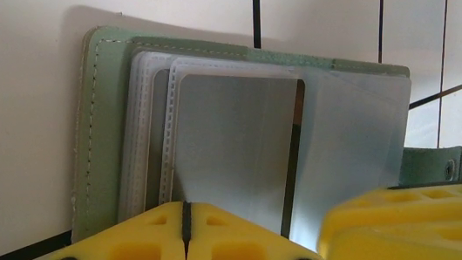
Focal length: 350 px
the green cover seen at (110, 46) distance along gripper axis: 1.3 centimetres
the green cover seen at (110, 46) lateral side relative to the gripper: left
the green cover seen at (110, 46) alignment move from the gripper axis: left by 1.9 centimetres, then up by 4.5 centimetres
